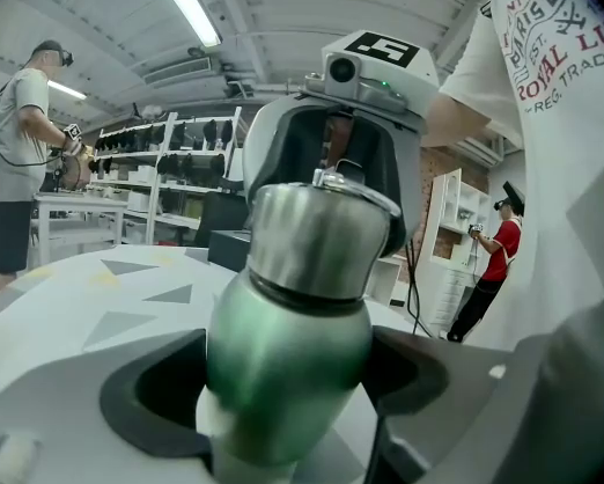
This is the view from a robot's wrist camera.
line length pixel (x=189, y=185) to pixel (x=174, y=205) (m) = 0.69
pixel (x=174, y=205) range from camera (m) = 2.16
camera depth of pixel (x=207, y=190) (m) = 1.75
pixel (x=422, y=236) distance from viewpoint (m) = 2.35
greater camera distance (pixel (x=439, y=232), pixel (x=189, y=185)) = pixel (x=439, y=232)
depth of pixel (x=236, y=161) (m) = 1.73
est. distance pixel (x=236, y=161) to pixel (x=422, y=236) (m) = 2.70
